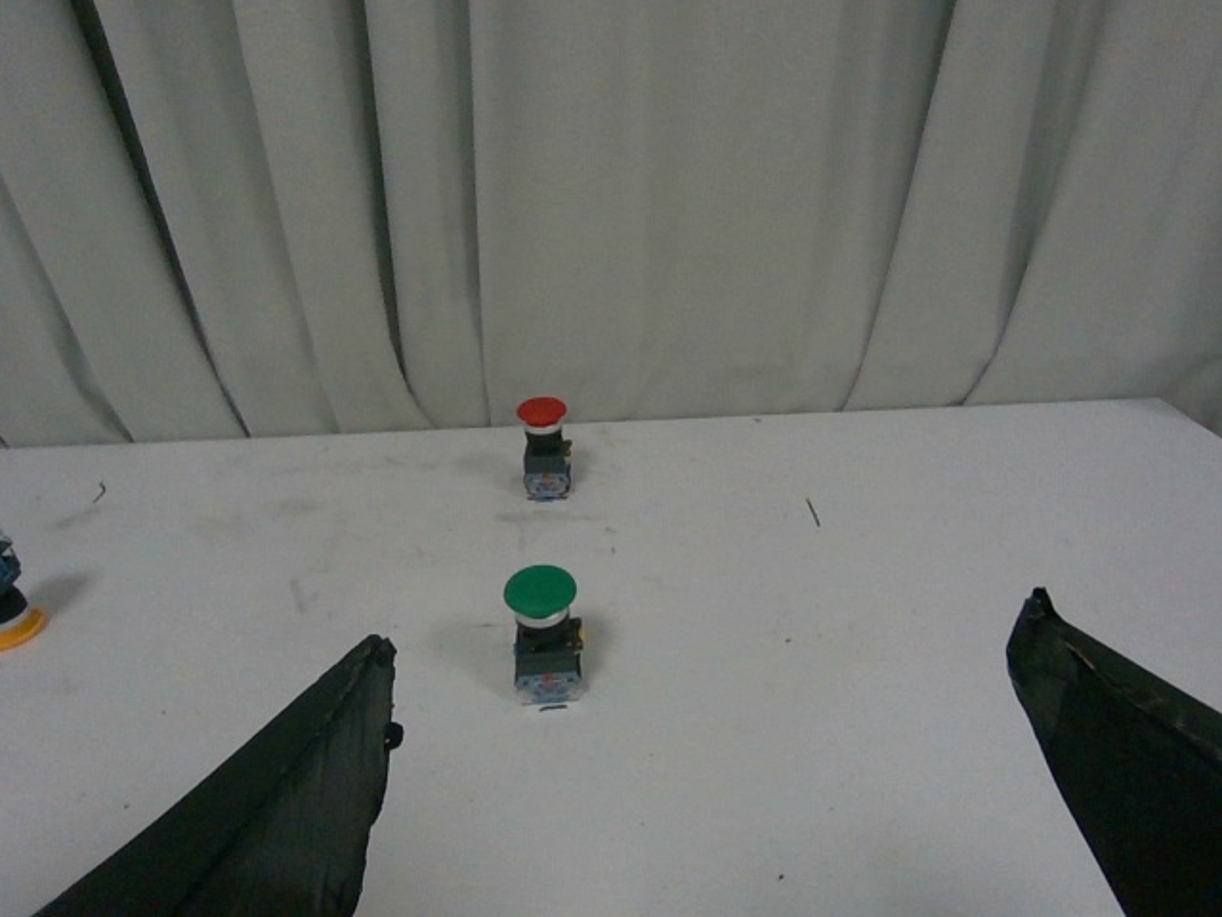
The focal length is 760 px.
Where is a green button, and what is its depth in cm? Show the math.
Location: (541, 591)
Edge pixels: (505, 593), (575, 593)
Size in pixels = 575 - 505 = 70 px
Real size ~ 3.6 cm
Depth = focal length * real size / size in pixels = 760 * 3.6 / 70 = 39.1 cm
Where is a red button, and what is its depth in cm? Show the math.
Location: (541, 411)
Edge pixels: (518, 412), (566, 412)
Size in pixels = 566 - 518 = 48 px
Real size ~ 3.6 cm
Depth = focal length * real size / size in pixels = 760 * 3.6 / 48 = 57.0 cm
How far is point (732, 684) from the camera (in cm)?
43.7
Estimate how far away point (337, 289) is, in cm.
60.6
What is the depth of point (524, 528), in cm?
57.6
